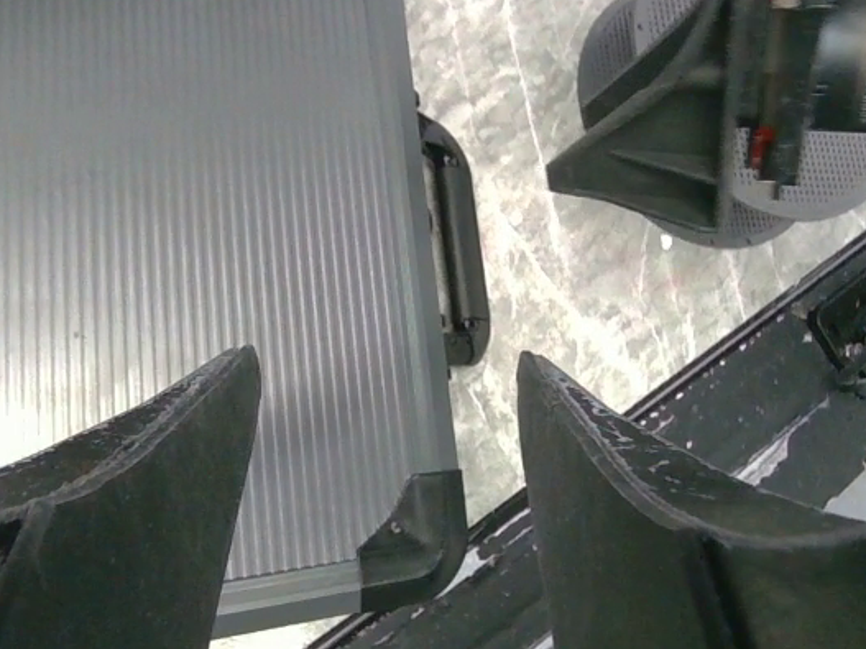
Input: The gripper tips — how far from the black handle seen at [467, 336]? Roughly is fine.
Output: Approx. 24 cm
